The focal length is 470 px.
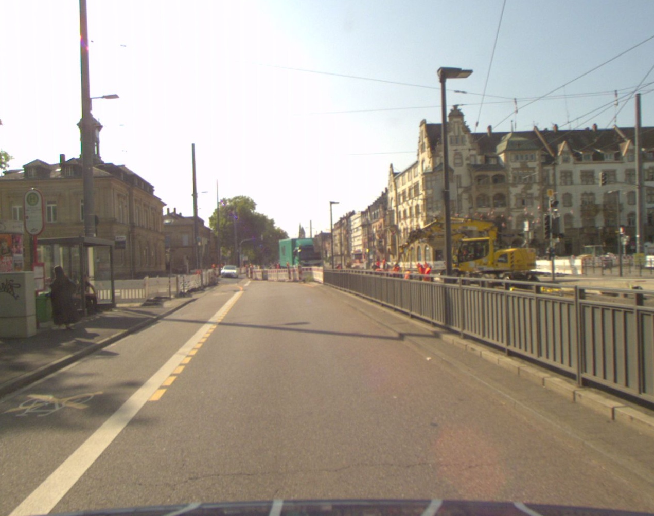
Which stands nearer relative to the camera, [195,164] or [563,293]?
[563,293]

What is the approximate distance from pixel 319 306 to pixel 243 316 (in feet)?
10.5

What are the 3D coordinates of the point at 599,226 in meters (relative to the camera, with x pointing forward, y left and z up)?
(78.69, -42.04, 4.86)

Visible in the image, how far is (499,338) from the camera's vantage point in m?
6.24

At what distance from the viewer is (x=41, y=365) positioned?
7605mm

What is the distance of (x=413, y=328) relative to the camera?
32.0ft

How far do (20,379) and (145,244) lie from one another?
48.3m

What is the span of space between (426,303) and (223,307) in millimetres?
11056

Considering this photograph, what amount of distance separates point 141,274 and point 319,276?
2641cm

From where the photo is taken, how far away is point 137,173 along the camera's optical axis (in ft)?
164

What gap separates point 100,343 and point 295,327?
4.62m

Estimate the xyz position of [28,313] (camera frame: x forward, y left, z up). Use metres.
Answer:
(9.72, 6.67, -1.22)

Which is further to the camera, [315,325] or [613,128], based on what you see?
[613,128]

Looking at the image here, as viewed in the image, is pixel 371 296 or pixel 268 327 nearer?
pixel 268 327

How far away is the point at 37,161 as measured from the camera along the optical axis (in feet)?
143

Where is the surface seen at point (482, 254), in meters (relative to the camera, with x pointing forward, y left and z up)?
(27.44, -8.57, 0.16)

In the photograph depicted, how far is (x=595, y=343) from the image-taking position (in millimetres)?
4462

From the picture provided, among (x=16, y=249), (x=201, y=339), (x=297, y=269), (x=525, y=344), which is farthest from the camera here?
(x=297, y=269)

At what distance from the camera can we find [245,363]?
307 inches

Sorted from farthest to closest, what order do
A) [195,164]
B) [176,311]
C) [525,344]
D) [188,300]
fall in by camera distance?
[195,164]
[188,300]
[176,311]
[525,344]

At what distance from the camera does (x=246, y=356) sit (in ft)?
27.5

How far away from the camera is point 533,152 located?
76.7 metres

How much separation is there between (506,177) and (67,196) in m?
62.4
